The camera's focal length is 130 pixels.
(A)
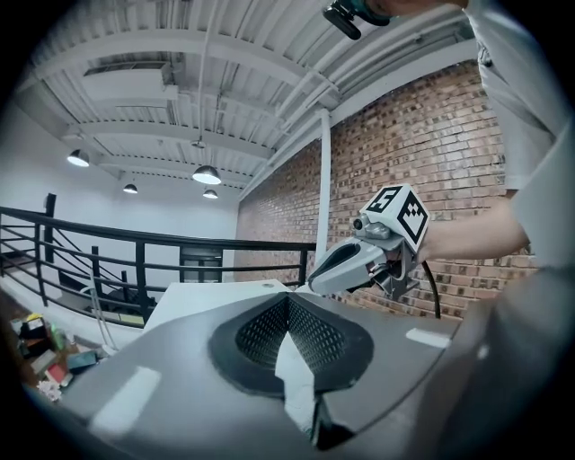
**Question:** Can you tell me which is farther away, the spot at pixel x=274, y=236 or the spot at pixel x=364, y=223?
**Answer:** The spot at pixel x=274, y=236

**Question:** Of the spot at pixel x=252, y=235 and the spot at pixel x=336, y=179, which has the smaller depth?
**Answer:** The spot at pixel x=336, y=179

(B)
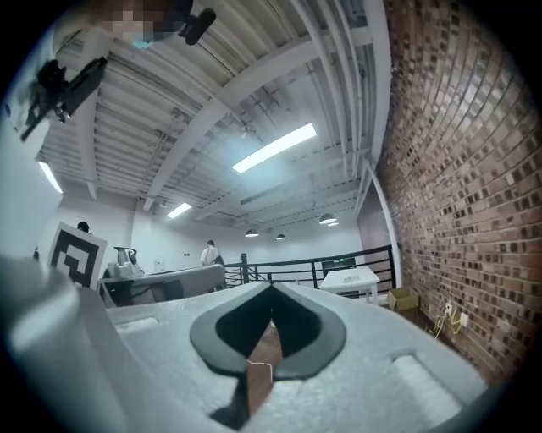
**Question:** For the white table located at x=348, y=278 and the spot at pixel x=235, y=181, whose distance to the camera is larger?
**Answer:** The spot at pixel x=235, y=181

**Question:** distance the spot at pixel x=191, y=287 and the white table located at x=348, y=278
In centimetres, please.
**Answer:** 157 centimetres

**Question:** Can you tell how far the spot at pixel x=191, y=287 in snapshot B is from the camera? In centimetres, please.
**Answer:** 11 centimetres

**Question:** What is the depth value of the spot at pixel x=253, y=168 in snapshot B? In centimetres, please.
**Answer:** 273 centimetres

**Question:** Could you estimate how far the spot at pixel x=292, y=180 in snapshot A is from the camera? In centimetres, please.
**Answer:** 212 centimetres

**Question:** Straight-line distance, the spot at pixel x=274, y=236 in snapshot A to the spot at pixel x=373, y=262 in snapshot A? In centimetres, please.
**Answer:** 235 centimetres

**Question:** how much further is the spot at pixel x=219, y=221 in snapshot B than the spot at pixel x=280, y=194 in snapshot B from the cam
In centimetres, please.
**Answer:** 217 centimetres

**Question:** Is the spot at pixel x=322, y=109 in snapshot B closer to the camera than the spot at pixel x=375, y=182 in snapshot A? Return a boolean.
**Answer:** False

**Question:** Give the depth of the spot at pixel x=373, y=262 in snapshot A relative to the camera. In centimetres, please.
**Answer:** 14 centimetres

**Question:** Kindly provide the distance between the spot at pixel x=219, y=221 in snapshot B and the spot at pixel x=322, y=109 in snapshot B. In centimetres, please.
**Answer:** 542 centimetres

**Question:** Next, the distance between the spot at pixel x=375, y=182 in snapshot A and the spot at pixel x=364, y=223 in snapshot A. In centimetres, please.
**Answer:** 104 centimetres

